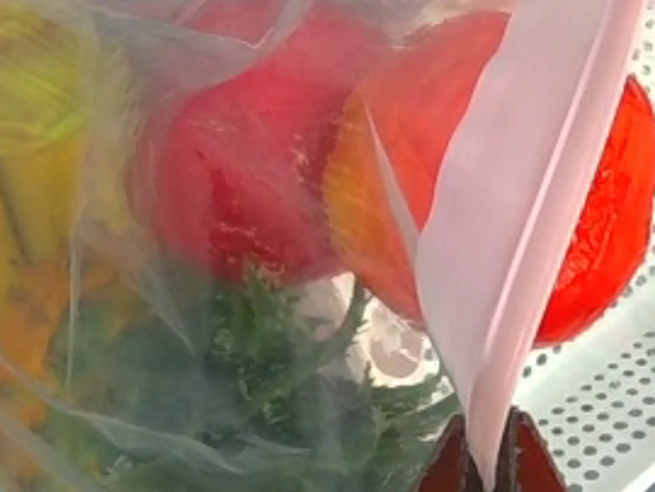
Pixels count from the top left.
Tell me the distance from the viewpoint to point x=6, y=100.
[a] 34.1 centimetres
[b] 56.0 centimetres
a
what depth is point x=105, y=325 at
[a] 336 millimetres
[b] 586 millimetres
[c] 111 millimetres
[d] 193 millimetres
a
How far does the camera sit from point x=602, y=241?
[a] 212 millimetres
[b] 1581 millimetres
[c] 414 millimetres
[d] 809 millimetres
a
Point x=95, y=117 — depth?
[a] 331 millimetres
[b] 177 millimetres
a
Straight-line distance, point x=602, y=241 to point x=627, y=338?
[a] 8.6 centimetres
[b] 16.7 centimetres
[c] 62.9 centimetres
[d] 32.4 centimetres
d
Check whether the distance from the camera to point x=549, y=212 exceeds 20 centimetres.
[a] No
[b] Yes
a
